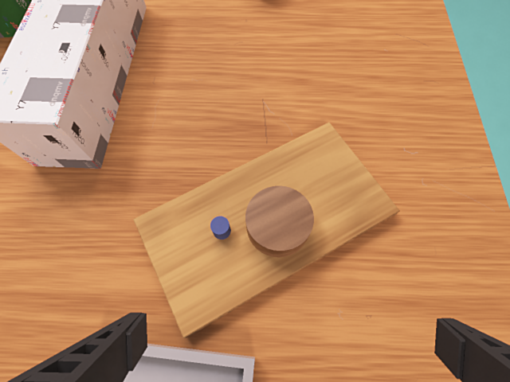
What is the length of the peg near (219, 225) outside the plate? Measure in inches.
0.4
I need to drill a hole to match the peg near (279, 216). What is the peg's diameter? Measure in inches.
1.5
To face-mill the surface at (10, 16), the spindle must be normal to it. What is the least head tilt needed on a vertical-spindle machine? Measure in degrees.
90
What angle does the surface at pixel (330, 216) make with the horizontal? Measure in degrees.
0
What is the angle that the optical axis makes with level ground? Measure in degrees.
66
